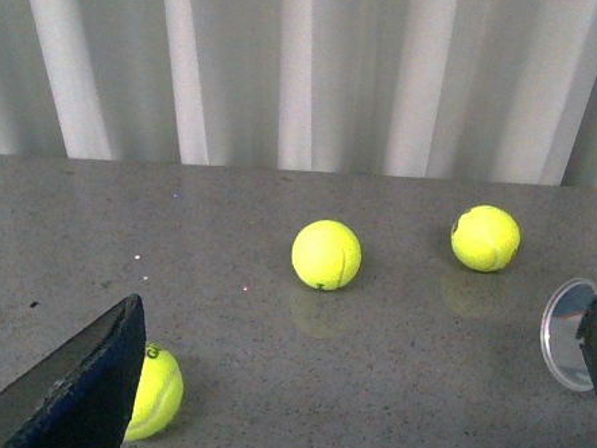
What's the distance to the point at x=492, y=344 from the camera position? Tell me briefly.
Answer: Maybe 48.3 centimeters.
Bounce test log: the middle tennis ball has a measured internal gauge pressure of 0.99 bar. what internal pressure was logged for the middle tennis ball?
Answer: The middle tennis ball was logged at 0.99 bar.
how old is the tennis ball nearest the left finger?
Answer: Can't tell from a photo
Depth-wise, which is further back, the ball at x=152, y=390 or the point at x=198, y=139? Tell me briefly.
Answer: the point at x=198, y=139
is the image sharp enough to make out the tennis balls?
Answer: Yes, they're clear enough
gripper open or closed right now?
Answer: Open, fingers wide apart
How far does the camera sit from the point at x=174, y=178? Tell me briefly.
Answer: 71.0 centimeters.
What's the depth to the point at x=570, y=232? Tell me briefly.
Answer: 64.3 centimeters from the camera.
